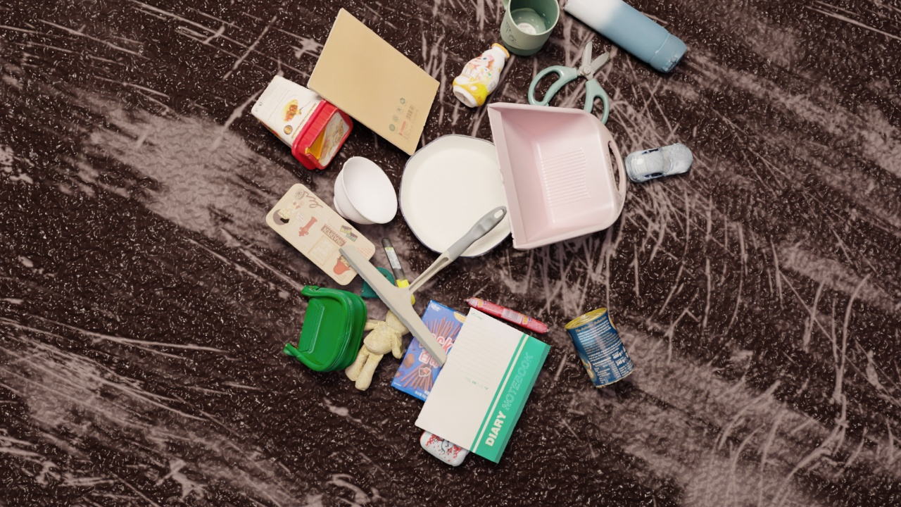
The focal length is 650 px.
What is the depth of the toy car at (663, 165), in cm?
111.4
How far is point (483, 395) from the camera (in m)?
1.039
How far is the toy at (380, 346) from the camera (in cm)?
105.8
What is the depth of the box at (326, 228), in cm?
105.6
